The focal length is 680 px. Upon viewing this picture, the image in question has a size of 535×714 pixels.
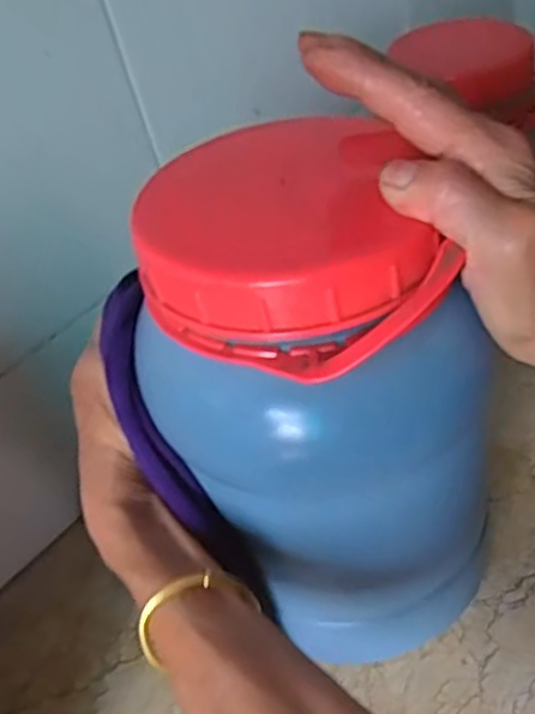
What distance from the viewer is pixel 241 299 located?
26.8cm

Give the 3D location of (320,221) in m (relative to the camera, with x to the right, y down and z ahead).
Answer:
(0.023, -0.049, 0.285)

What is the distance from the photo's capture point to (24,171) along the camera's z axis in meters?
0.585

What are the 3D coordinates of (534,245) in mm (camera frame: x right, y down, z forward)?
(99, -39, 256)

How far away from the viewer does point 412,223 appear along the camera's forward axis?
0.271 metres

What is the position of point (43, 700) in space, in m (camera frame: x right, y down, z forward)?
(-0.148, 0.227, 0.442)

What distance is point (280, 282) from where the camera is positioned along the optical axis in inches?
10.33

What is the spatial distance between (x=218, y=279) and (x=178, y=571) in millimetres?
125

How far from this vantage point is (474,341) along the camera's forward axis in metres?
0.303

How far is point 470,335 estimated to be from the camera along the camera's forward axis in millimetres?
300

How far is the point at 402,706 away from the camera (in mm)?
381

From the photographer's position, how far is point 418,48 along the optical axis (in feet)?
1.894

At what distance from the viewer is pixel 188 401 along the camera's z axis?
324 millimetres

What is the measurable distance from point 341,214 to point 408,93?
0.155ft
